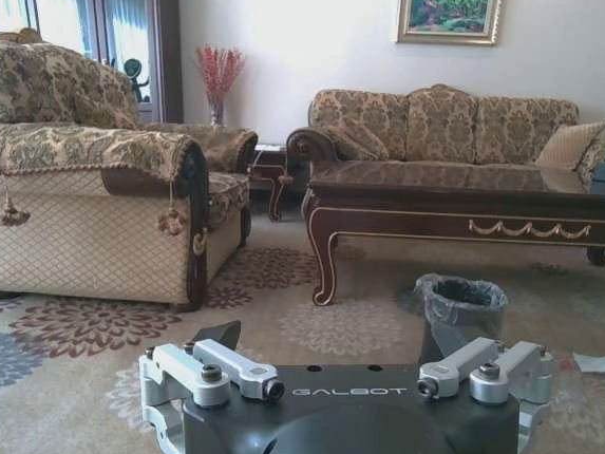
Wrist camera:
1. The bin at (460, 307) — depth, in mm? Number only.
1101
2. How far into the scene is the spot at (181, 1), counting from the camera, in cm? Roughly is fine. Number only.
341
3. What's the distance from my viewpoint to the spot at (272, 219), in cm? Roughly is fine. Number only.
299
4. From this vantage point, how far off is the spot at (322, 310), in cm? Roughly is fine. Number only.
164
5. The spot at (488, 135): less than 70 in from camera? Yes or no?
No
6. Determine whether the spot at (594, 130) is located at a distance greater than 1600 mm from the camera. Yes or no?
Yes
